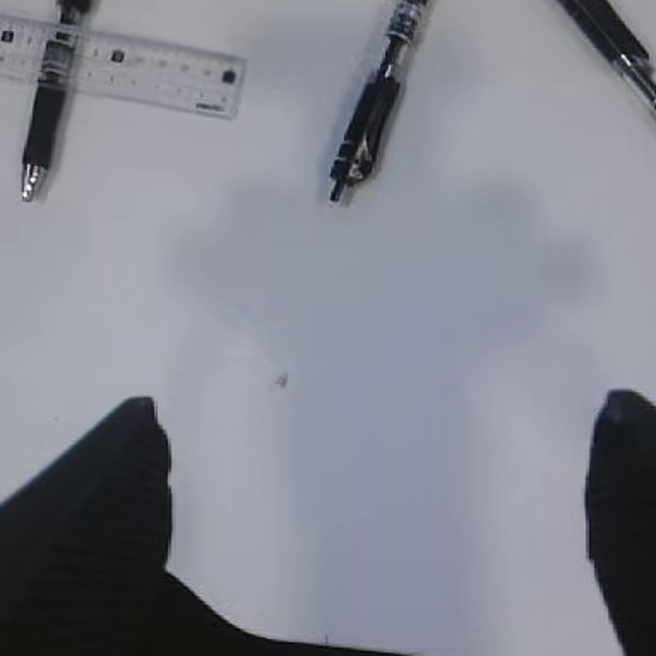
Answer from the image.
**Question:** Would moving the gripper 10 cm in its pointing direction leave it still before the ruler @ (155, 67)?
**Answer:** yes

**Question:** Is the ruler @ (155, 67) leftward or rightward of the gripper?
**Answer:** left

